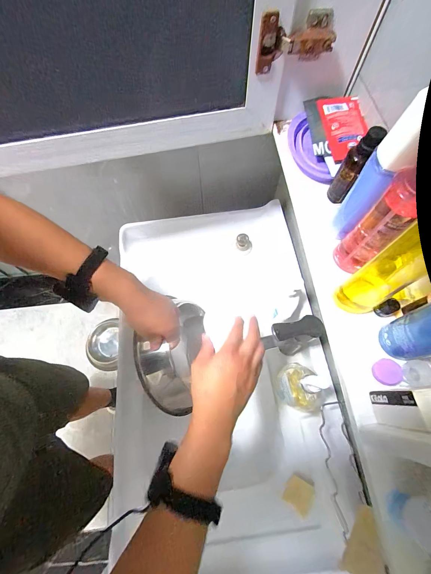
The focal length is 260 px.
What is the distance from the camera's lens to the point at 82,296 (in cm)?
41.7

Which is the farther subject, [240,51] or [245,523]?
[245,523]

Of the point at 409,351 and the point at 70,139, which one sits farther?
the point at 70,139

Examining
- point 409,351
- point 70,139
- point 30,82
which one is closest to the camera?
point 409,351

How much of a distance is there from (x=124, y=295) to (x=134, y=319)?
46mm

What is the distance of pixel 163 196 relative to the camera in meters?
0.770

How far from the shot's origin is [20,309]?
146.3cm

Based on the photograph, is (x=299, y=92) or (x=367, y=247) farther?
(x=299, y=92)

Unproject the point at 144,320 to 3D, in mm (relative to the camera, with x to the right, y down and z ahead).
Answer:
(-121, 58, 440)

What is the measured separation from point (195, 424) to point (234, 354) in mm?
104

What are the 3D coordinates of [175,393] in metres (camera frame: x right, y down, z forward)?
(-0.085, 0.228, 0.548)

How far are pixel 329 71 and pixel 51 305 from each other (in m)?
1.581

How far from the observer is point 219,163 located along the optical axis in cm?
68.0

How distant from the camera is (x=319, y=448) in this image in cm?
52.4

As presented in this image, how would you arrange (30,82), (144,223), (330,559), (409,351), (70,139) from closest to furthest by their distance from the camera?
(409,351) → (30,82) → (70,139) → (330,559) → (144,223)

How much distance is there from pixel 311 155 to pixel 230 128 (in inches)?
5.19

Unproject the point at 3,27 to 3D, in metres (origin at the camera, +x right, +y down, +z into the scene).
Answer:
(-0.199, -0.245, 0.241)

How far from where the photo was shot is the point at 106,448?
1.128 m

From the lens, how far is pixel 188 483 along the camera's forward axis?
295 millimetres

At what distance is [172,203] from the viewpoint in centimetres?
79.6

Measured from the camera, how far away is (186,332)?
651 millimetres

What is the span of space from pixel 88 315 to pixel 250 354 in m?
1.271

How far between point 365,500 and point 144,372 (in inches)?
17.41
